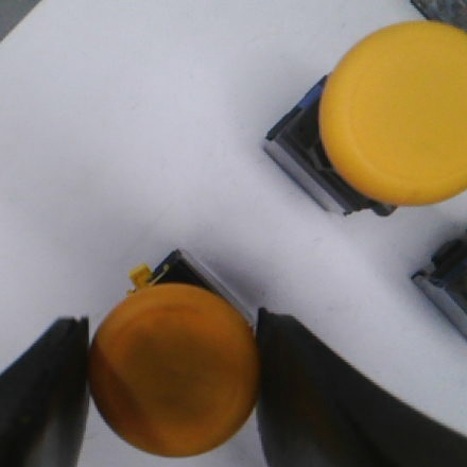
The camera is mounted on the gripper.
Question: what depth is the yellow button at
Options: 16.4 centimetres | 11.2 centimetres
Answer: 11.2 centimetres

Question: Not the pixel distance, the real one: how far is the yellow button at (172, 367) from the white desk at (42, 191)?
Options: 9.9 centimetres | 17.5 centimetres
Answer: 9.9 centimetres

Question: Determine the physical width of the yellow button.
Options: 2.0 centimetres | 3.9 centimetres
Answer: 3.9 centimetres

